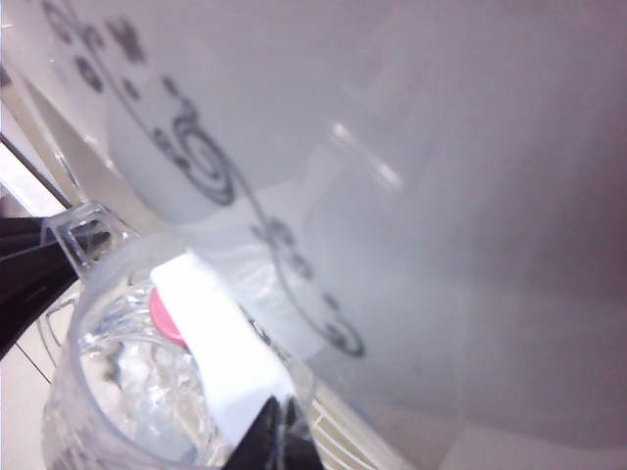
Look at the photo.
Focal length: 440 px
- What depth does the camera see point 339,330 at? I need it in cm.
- 6.3 cm
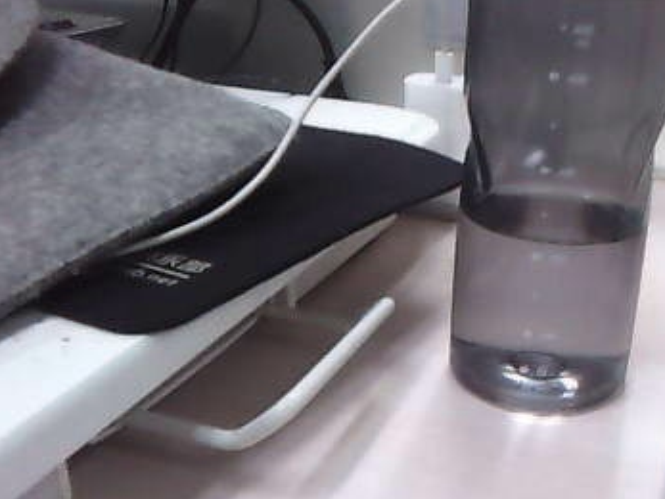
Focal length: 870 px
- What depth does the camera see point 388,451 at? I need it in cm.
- 28.5 cm
